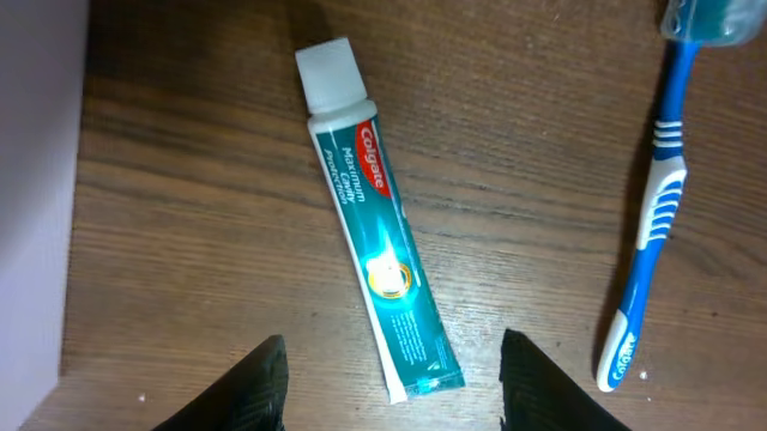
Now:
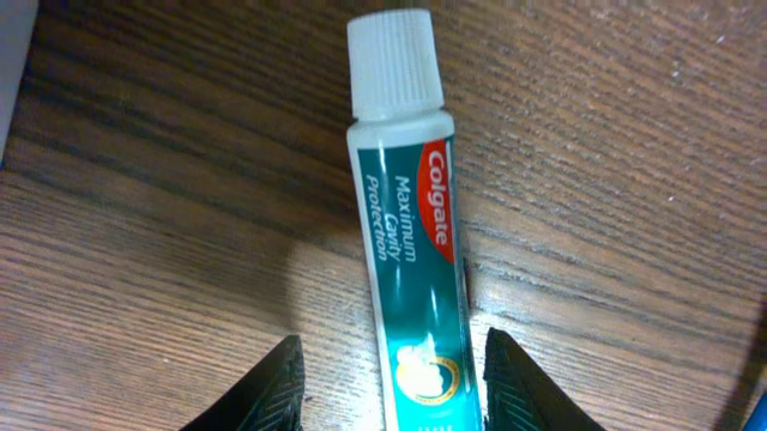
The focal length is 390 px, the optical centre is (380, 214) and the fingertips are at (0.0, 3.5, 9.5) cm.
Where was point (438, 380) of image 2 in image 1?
[396, 279]
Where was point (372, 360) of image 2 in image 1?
[353, 279]
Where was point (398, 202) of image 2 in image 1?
[347, 165]
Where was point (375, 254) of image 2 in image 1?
[339, 201]
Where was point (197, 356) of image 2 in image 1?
[229, 295]
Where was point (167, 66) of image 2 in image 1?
[176, 95]
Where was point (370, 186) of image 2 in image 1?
[328, 156]
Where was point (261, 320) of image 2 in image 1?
[271, 262]
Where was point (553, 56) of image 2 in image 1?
[442, 47]
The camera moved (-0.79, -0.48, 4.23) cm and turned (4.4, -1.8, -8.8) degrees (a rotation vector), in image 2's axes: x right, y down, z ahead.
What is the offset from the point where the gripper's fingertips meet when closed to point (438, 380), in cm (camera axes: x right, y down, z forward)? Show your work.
In image 1: (396, 279)
Lens distortion: small
Without the rotation = (396, 279) rotated by (-4.4, 1.8, 8.8) degrees = (396, 313)
Parallax in y = 313 - 380 = -67 px
Pixels from centre = 313 - 214 = 99 px
Depth = (focal length * move down - pixels from centre * move ahead) / parallax = (390 * (-0.48) - 99 * 4.23) / (-67) = (-187.2 - 418.77) / (-67) = -605.97 / (-67) = 9.0 cm
Right of the camera = (x - centre x) * depth / focal length = (438 - 380) * 9.0 / 390 = 1.3 cm
Down from the camera = (y - centre y) * depth / focal length = (380 - 214) * 9.0 / 390 = 3.8 cm
From the fingertips = (right, down, depth) - fingertips = (1.3, 3.8, 9.0) - (0.0, 3.5, 9.5) = (1.3, 0.3, -0.5) cm
Is that point where the fingertips would close? yes
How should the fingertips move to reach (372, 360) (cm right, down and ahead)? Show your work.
In image 1: (353, 279)
Lens distortion: small
Without the rotation = (353, 279) rotated by (-4.4, 1.8, 8.8) degrees = (353, 306)
Parallax in y = 306 - 360 = -54 px
Pixels from centre = 306 - 214 = 92 px
Depth = (focal length * move down - pixels from centre * move ahead) / parallax = (390 * (-0.48) - 92 * 4.23) / (-54) = (-187.2 - 389.16) / (-54) = -576.36 / (-54) = 10.7 cm
Right of the camera = (x - centre x) * depth / focal length = (372 - 380) * 10.7 / 390 = -0.2 cm
Down from the camera = (y - centre y) * depth / focal length = (360 - 214) * 10.7 / 390 = 4.0 cm
From the fingertips = (right, down, depth) - fingertips = (-0.2, 4.0, 10.7) - (0.0, 3.5, 9.5) = (-0.2, 0.5, 1.2) cm
Is that point where the fingertips would close? maybe
